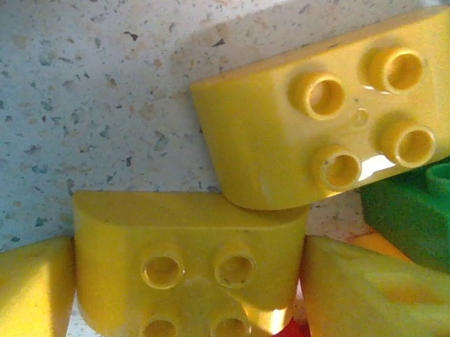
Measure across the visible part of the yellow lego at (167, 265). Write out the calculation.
Real size ≈ 5.6 cm
Endpoints: (76, 264), (299, 267)
Size in pixels = √((299 − 76)² + (267 − 264)²) = 223 px
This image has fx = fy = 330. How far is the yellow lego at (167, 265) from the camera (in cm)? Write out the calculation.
Depth = focal length × real size ÷ size in pixels = 330 × 5.6 ÷ 223 = 8.3 cm
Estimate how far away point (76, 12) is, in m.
0.079
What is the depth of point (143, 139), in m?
0.088
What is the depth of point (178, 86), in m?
0.085
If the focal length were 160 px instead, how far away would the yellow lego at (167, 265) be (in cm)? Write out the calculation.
Depth = focal length × real size ÷ size in pixels = 160 × 5.6 ÷ 223 = 4.0 cm
